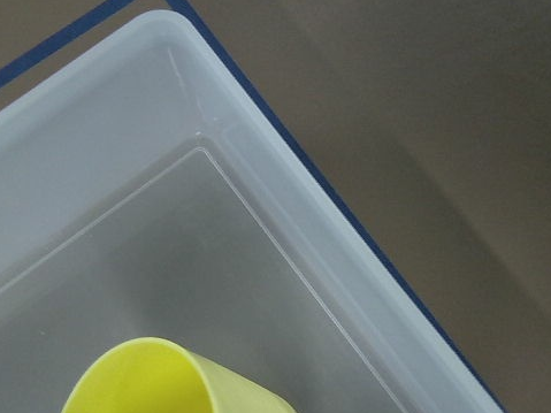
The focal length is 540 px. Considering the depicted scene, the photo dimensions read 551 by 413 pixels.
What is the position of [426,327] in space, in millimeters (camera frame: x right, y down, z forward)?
(48, 38, 170)

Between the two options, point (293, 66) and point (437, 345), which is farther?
point (293, 66)

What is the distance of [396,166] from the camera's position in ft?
0.936

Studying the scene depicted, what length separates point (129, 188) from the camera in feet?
0.927

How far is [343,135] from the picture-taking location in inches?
11.40

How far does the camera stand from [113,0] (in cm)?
31.0

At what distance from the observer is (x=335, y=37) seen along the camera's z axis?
302mm

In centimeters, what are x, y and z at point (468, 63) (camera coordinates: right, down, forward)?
(10.7, -7.9, 29.7)

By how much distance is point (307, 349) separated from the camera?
265 millimetres

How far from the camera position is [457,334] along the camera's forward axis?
26.6 cm

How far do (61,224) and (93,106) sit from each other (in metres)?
0.087

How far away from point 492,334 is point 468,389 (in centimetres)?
10.9

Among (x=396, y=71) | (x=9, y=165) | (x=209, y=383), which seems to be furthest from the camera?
(x=396, y=71)

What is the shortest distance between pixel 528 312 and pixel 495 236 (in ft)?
0.133

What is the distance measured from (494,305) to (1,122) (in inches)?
9.25

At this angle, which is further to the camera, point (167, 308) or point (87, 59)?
point (167, 308)

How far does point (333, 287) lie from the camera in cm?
26.9

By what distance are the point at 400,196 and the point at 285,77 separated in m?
0.091

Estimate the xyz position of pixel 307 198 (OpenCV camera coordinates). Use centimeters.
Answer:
(1.1, -0.3, 18.9)

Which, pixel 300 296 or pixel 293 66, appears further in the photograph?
pixel 293 66

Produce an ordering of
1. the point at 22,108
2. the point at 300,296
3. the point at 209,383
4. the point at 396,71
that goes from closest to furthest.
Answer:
1. the point at 209,383
2. the point at 22,108
3. the point at 300,296
4. the point at 396,71

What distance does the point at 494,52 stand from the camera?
0.980 ft

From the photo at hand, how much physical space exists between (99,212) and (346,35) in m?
0.167
